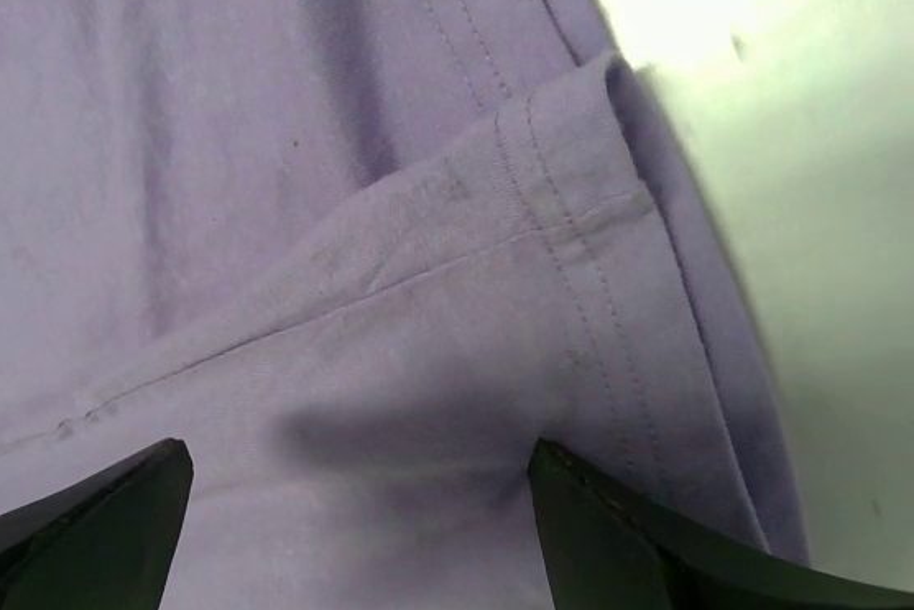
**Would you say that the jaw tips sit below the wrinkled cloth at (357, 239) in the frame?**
yes

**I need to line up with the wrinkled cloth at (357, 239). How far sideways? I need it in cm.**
left: 0.1 cm

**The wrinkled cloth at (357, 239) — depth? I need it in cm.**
~14.9 cm

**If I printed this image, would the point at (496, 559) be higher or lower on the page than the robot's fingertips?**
lower

